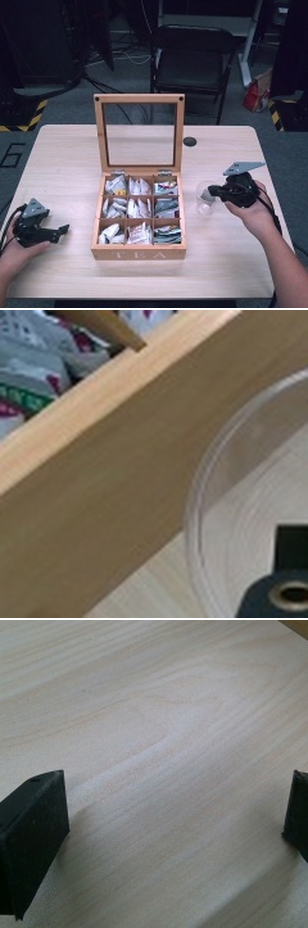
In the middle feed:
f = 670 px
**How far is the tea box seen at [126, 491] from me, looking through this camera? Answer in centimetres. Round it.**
19 centimetres or so.

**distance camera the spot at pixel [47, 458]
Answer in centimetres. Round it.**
Roughly 16 centimetres from the viewpoint.

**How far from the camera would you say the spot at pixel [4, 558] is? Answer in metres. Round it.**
0.17 metres from the camera.

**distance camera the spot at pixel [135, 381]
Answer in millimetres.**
I'd estimate 165 millimetres.

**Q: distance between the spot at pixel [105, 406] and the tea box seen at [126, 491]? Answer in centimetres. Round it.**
Straight line: 3 centimetres.

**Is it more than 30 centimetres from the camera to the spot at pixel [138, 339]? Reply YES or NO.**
NO

